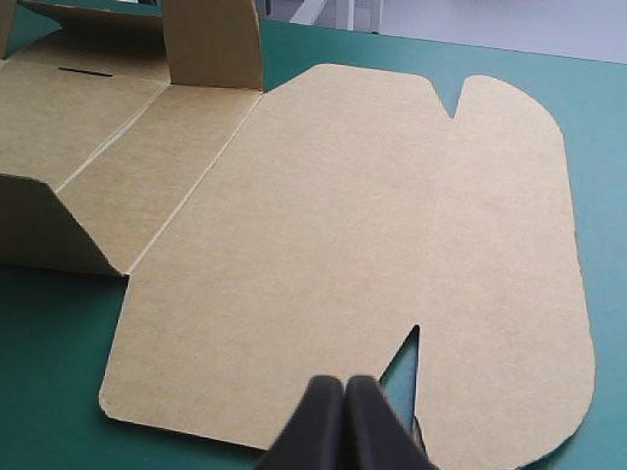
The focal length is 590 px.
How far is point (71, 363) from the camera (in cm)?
32.2
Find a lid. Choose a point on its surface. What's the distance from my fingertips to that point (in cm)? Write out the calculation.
Where the fingertips would meet: at (342, 417), depth ≈ 12.2 cm
Lid: at (350, 217), depth ≈ 43.3 cm
Forward = object depth − fingertip depth = 43.3 − 12.2 = 31.1 cm
Right of the fingertips ≈ 0.9 cm
Down from the fingertips ≈ -6.4 cm
Total distance = √(forward² + right² + down²) = √(31.1² + 0.9² + (-6.4)²) = 31.8 cm
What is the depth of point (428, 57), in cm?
66.7
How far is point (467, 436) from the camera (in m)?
0.30
